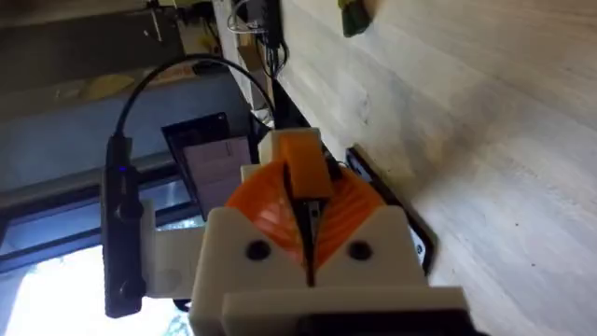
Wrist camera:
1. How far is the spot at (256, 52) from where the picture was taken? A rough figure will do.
104cm
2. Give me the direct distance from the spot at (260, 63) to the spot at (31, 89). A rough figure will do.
206cm
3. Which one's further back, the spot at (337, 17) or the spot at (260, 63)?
the spot at (260, 63)
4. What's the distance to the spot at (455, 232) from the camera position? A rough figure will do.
33cm
